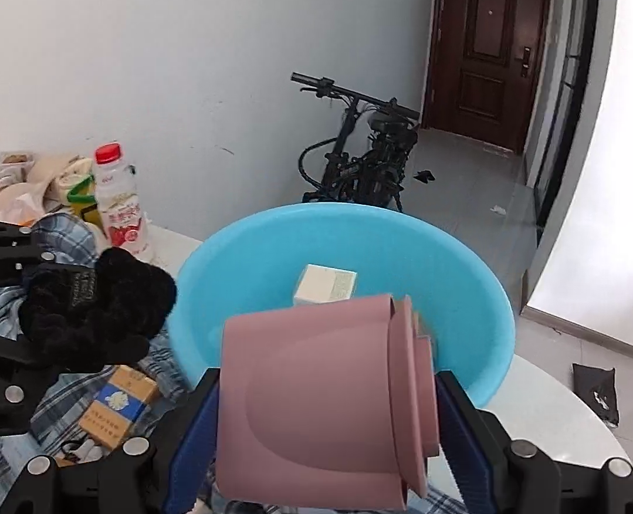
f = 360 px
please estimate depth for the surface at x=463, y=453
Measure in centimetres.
7.6
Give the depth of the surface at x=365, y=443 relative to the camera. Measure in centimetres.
7.9
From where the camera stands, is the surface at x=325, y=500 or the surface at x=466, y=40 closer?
surface at x=325, y=500
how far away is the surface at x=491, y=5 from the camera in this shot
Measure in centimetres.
267.0
